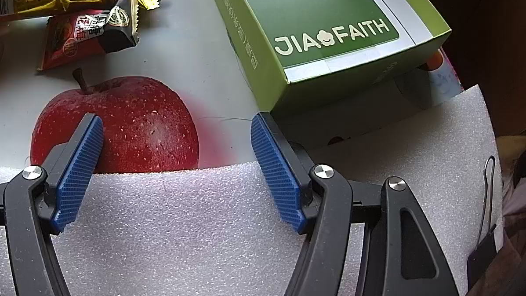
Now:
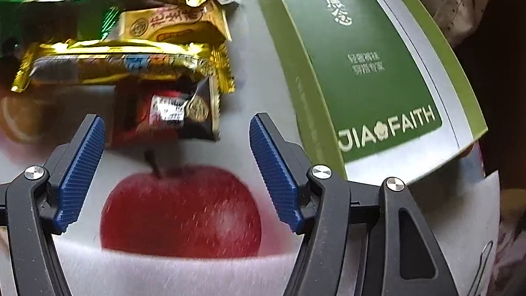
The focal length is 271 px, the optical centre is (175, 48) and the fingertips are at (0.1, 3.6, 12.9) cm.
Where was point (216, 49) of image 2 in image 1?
out of view
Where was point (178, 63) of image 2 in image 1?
out of view
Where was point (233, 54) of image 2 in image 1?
out of view
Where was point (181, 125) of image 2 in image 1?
[102, 32]
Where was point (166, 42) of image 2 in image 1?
out of view
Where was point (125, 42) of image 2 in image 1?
out of view
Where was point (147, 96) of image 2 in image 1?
[73, 18]
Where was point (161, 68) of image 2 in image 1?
out of view
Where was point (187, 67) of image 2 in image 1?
out of view
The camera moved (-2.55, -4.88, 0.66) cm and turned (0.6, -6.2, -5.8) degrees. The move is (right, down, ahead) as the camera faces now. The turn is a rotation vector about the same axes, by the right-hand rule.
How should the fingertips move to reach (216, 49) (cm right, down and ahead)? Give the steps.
Match in image 1: out of view, so can't triangulate
Estimated depth ≈ 17.4 cm
Right of the camera = (x - centre x) · depth / focal length = (216 - 175) · 17.4 / 271 = 2.6 cm
Down from the camera = (y - centre y) · depth / focal length = (49 - 48) · 17.4 / 271 = 0.1 cm
Offset = (right, down, depth) - fingertips = (2.6, 0.1, 17.4) - (0.1, 3.6, 12.9) = (2.5, -3.5, 4.5) cm
Between the fingers? no
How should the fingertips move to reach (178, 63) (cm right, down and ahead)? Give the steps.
Match in image 1: out of view, so can't triangulate
Estimated depth ≈ 15.3 cm
Right of the camera = (x - centre x) · depth / focal length = (178 - 175) · 15.3 / 271 = 0.2 cm
Down from the camera = (y - centre y) · depth / focal length = (63 - 48) · 15.3 / 271 = 0.8 cm
Offset = (right, down, depth) - fingertips = (0.2, 0.8, 15.3) - (0.1, 3.6, 12.9) = (0.1, -2.8, 2.4) cm
Between the fingers? no
